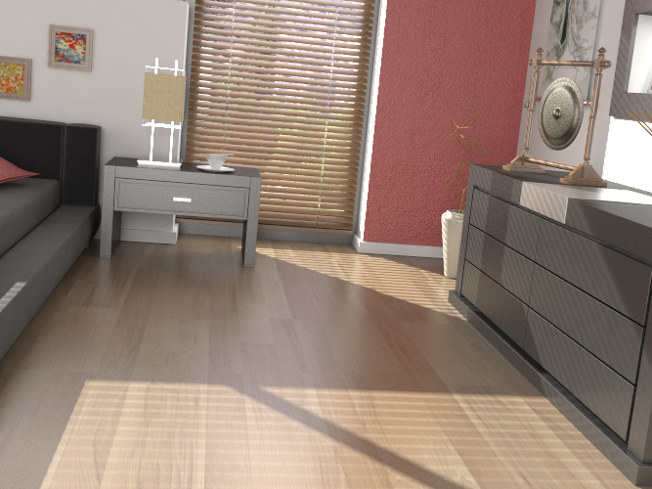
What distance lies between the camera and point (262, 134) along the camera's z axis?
15.4 ft

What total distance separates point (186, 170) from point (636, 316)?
7.79ft

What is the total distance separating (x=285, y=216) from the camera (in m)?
4.77

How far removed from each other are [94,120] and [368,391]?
2.38 meters

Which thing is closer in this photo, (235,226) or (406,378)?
(406,378)

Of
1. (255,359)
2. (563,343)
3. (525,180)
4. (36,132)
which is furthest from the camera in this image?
(36,132)

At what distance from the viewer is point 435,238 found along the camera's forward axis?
4.72 meters

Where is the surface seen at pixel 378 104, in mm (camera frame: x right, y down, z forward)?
(278, -737, 4537)

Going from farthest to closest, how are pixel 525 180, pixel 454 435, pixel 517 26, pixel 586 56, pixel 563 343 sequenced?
pixel 517 26 > pixel 586 56 > pixel 525 180 > pixel 563 343 > pixel 454 435

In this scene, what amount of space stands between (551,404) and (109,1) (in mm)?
2869

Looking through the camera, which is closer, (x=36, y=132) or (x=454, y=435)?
(x=454, y=435)

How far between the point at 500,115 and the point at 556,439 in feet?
8.68

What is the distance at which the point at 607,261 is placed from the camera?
7.61 ft

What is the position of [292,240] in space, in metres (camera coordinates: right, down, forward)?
(-0.18, -0.02, 4.84)

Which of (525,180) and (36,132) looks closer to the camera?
(525,180)

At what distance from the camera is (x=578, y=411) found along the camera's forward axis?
7.86 feet

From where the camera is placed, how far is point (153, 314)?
3147mm

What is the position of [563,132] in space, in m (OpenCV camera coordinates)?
(0.90, -0.42, 3.23)

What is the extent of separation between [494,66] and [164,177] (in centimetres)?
186

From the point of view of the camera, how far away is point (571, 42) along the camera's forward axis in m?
4.00

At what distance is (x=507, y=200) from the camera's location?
3.20 m

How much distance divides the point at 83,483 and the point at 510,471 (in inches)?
38.7

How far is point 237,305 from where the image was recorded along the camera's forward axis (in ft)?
11.1
